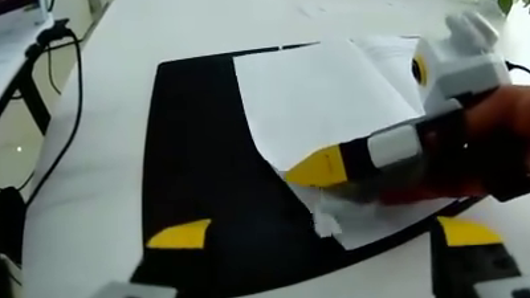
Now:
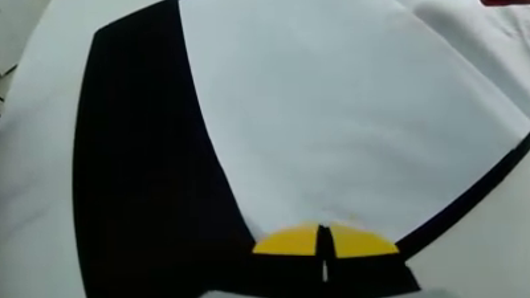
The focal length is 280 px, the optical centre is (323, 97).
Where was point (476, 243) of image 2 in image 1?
[422, 259]
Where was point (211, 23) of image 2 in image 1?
[260, 86]
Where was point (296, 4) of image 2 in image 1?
[324, 84]
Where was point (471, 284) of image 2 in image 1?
[415, 284]
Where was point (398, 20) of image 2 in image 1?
[396, 107]
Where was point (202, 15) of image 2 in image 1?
[252, 78]
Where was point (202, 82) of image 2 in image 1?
[253, 131]
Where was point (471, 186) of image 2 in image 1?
[424, 223]
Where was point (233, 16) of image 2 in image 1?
[277, 85]
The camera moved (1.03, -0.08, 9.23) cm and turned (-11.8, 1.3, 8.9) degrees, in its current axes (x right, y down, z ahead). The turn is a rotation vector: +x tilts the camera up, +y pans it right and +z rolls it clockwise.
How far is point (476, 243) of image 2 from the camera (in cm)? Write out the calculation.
Same point in image 1: (422, 259)
Lens distortion: too large to triangulate
Depth ≈ 11.5 cm
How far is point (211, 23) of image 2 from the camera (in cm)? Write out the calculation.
Same point in image 1: (260, 86)
Lens distortion: too large to triangulate
Depth ≈ 23.1 cm
